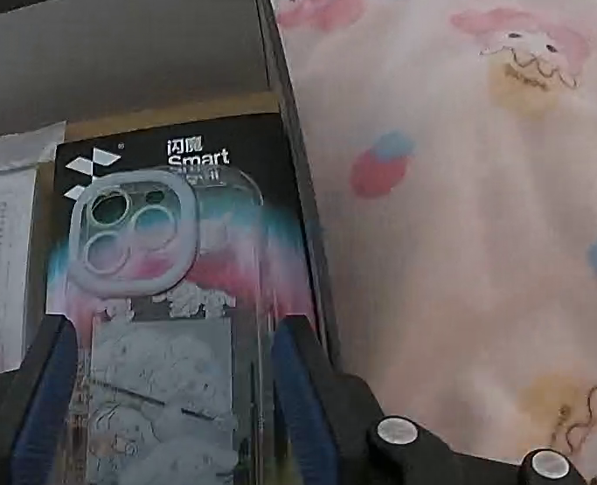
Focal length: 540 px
Compare the depth of pixel x=480, y=156 and the black cardboard box at x=6, y=0; which is closer to the camera?
(a) the black cardboard box at x=6, y=0
(b) pixel x=480, y=156
Answer: a
Between pixel x=376, y=314 and pixel x=230, y=373, which is at greater depth?
(a) pixel x=376, y=314
(b) pixel x=230, y=373
Answer: a
Say which is nearer to the lens: pixel x=118, y=343 or pixel x=550, y=1.
(a) pixel x=118, y=343
(b) pixel x=550, y=1
Answer: a
Judging from the image, how far is the black cardboard box at x=6, y=0 from pixel x=550, y=1?
(a) 0.288 m
(b) 0.138 m
Answer: a
What's the depth of pixel x=442, y=266 in this frame?
(a) 0.217 m
(b) 0.125 m
Answer: a
What depth would a depth sensor at the camera report for pixel x=128, y=49?
(a) 0.224 m
(b) 0.627 m
(c) 0.375 m
Answer: a
Can you estimate how far pixel x=480, y=156 is from pixel x=118, y=343?
(a) 0.172 m
(b) 0.106 m
Answer: a
